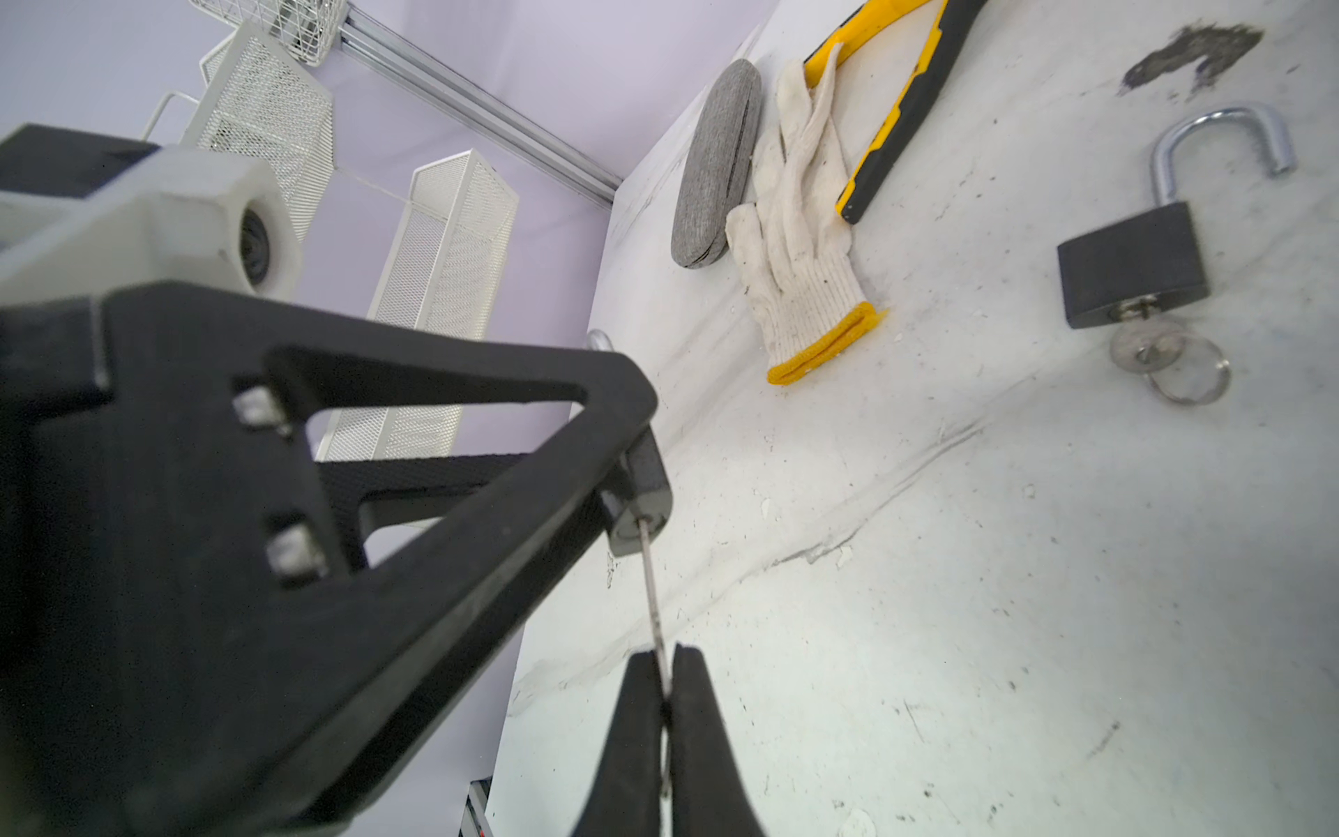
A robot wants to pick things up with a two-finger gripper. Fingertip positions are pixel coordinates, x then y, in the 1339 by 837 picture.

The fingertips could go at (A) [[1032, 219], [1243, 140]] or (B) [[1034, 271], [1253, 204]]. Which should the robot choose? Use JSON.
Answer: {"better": "B", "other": "misses"}

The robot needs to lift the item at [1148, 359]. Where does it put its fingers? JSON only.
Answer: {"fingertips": [[1030, 328], [1273, 265]]}

